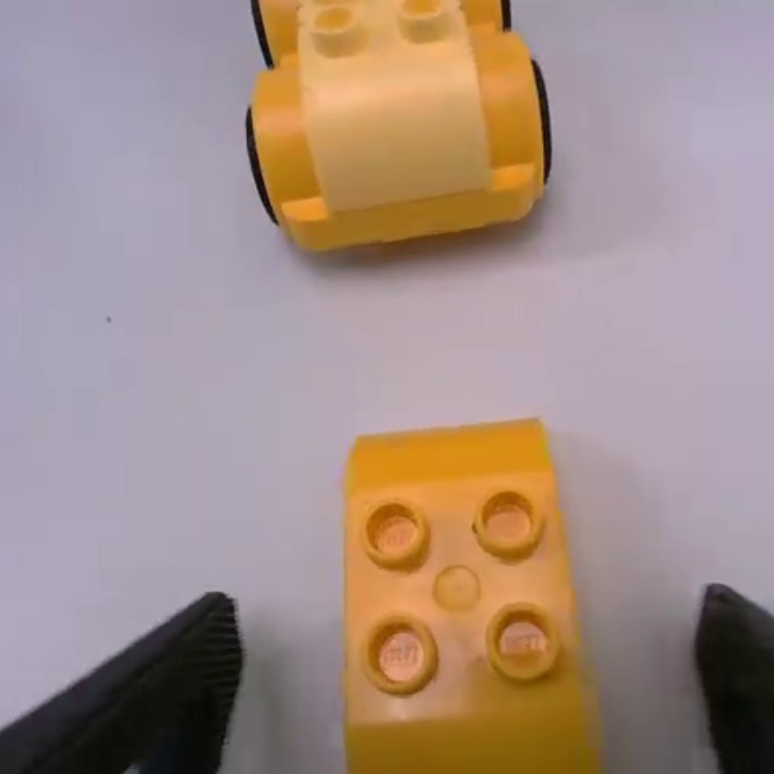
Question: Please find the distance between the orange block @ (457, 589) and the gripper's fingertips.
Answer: 1.2 cm

